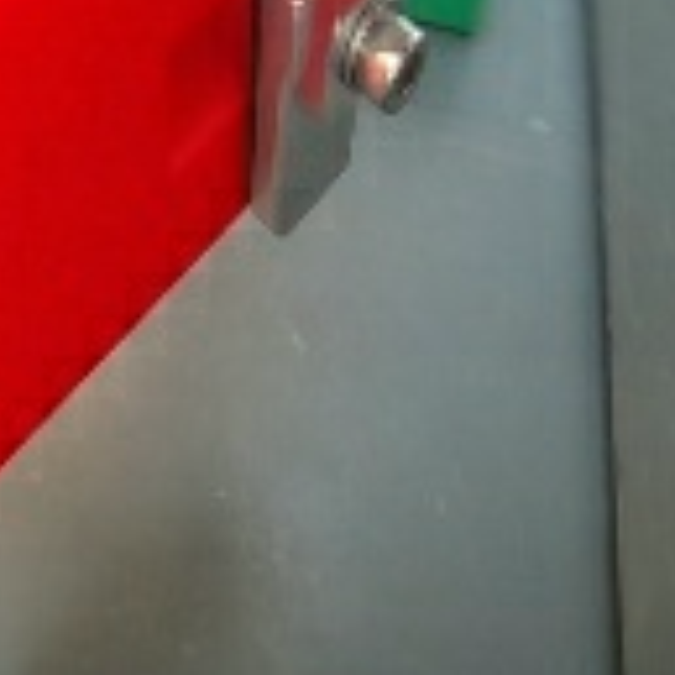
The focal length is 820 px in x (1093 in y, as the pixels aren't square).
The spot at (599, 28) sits 318 millimeters from the camera.
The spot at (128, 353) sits 229 millimeters from the camera.
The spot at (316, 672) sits 202 millimeters from the camera.
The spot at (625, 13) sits 311 millimeters from the camera.
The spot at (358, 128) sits 285 millimeters from the camera.
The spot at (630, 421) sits 238 millimeters from the camera.
